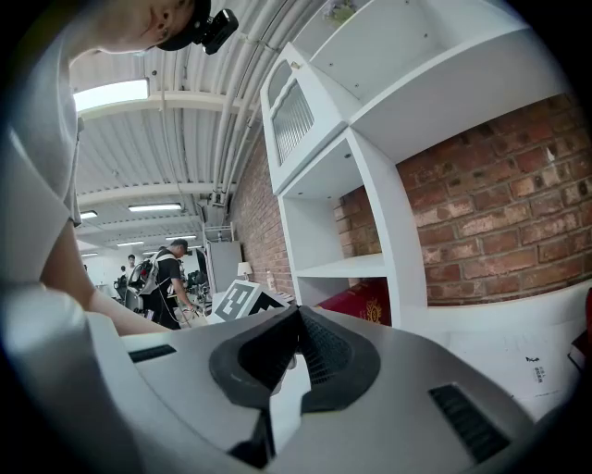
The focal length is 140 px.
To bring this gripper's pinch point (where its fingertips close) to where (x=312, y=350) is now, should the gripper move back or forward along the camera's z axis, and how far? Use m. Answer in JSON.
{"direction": "back", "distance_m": 0.024}

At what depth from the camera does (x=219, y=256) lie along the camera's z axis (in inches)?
81.10

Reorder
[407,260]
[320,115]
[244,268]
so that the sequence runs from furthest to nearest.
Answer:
[244,268] > [320,115] > [407,260]

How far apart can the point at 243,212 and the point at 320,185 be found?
1968 mm

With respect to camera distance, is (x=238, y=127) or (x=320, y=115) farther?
(x=238, y=127)

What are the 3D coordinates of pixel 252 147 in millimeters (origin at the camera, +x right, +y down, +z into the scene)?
(-615, -1194, 1632)

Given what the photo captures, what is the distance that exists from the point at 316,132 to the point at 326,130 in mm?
31

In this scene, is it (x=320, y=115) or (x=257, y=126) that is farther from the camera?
(x=257, y=126)

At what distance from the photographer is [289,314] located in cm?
9.4

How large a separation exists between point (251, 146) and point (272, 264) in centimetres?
153.9

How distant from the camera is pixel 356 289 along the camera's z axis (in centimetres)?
32.5

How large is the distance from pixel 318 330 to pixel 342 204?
0.59 meters

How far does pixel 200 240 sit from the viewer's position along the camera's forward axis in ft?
13.14

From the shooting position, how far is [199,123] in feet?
4.27

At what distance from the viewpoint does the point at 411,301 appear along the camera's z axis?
0.19 meters

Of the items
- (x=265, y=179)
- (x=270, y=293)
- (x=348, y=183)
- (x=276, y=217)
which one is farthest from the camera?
(x=265, y=179)

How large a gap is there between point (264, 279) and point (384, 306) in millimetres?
1433

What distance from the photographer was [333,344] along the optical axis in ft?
0.21

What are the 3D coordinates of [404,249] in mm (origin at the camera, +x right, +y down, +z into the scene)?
(185, 22, 208)

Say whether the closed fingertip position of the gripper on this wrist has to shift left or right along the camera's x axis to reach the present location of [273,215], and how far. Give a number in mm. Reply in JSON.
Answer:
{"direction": "left", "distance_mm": 213}

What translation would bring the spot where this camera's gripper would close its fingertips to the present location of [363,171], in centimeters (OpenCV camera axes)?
(11.0, -15.5, 8.9)

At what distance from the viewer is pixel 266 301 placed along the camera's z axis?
0.15 m

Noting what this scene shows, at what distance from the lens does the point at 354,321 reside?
8.1 cm

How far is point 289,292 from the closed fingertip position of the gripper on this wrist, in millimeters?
1070

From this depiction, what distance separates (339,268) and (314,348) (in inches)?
9.05

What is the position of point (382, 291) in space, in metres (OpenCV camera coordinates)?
(0.246, 0.158, 0.356)

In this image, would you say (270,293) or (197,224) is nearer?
(270,293)
